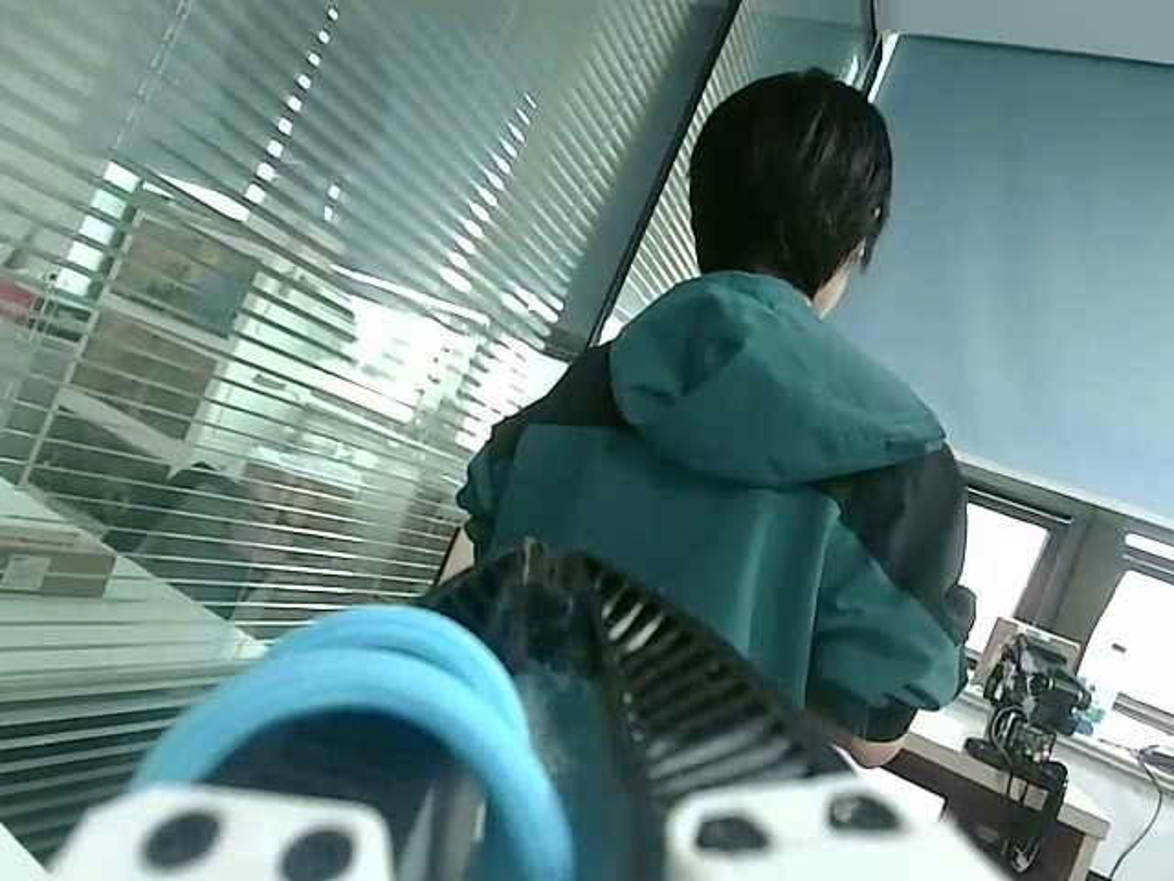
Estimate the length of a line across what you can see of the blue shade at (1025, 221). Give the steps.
Physical size ≈ 104.7 cm
Opposite edges: (997, 463), (1045, 54)
Apparent size = √((1045 − 997)² + (463 − 54)²) = 412 px
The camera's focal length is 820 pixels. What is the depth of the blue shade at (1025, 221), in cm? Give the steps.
Depth = focal length × physical size ÷ apparent size = 820 × 104.7 ÷ 412 = 208.4 cm
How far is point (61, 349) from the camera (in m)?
0.710
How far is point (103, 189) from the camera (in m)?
0.705
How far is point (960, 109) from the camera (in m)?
2.163
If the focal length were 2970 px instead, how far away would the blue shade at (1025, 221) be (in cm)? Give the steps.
Depth = focal length × physical size ÷ apparent size = 2970 × 104.7 ÷ 412 = 754.8 cm
